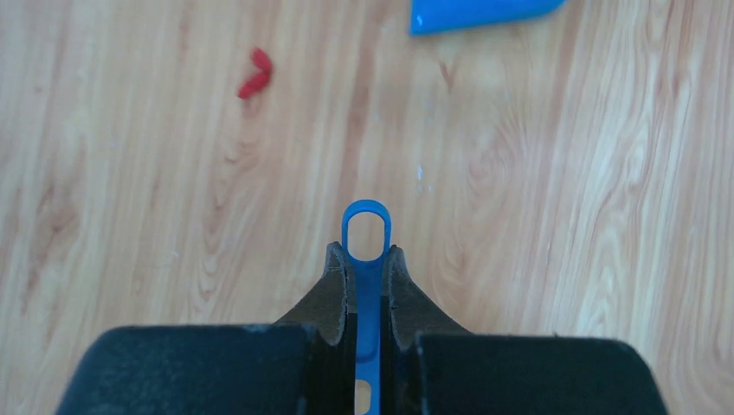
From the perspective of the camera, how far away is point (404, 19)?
282 mm

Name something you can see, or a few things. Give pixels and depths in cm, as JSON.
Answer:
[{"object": "blue handle", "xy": [366, 226], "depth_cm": 27.9}]

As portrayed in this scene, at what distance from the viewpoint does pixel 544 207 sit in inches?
9.82

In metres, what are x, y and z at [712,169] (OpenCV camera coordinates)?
(0.208, -0.025, 0.227)

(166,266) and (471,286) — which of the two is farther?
(166,266)

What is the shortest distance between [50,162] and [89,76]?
0.303 feet

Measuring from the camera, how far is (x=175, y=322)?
0.32 m

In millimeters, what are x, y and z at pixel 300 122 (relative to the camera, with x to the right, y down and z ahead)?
(-58, -71, 298)

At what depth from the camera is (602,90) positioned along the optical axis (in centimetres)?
24.5

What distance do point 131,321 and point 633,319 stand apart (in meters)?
0.39

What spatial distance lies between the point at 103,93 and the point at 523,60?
372 millimetres

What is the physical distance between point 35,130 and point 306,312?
0.44 meters

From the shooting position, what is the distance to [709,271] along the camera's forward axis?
0.22 meters

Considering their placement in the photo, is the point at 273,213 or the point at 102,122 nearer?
the point at 273,213

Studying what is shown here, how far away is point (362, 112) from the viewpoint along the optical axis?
0.28 metres

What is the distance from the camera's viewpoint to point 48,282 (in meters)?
0.35

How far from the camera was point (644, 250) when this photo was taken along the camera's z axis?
0.23 meters

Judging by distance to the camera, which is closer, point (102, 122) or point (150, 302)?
point (150, 302)
